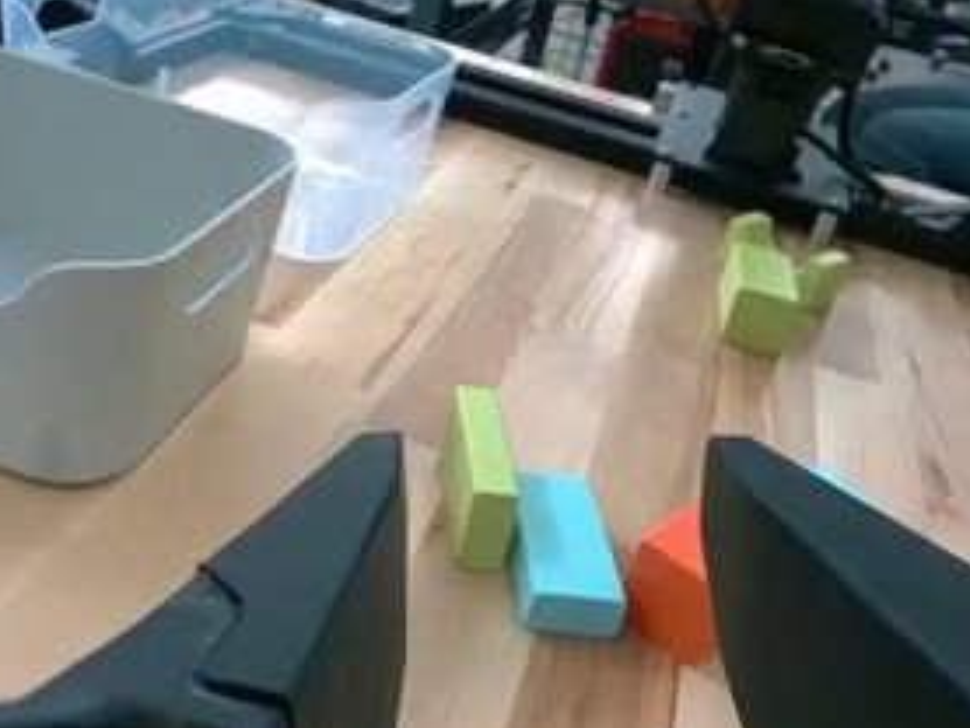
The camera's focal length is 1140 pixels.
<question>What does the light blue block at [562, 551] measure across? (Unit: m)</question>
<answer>around 0.031 m</answer>
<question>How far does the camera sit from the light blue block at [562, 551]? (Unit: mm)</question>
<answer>around 349 mm</answer>
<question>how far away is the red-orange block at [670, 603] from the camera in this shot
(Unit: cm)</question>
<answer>around 33.7 cm</answer>
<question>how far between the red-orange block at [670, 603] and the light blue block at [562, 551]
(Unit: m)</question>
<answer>around 0.036 m</answer>
